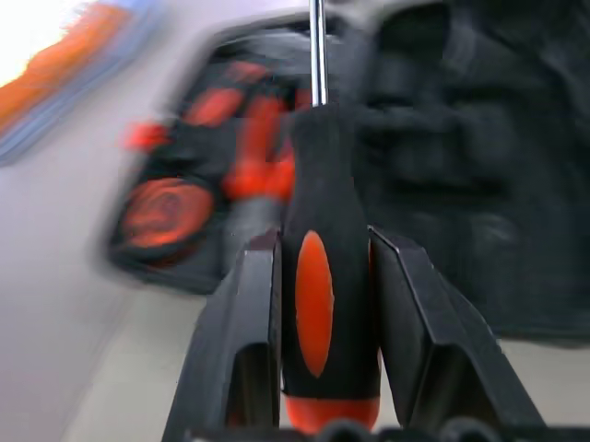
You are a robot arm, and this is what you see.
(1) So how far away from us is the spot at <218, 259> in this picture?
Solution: 7.7 inches
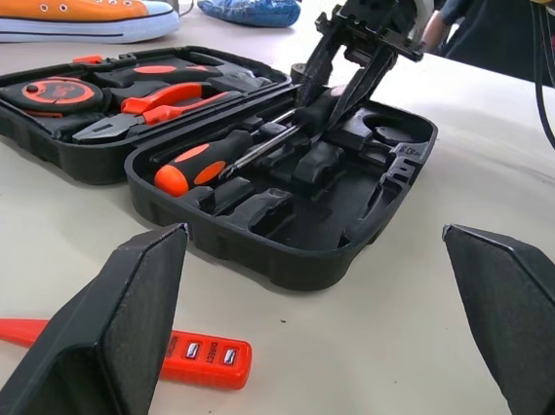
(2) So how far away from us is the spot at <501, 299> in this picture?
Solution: 3.0 inches
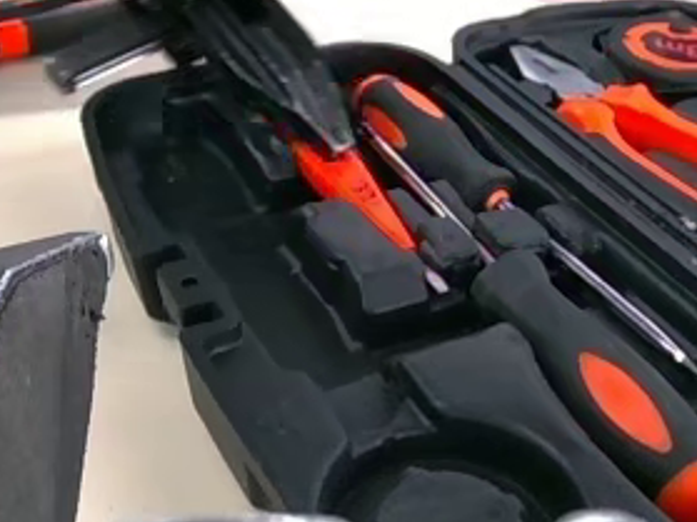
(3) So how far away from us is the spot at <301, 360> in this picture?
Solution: 10.5 inches
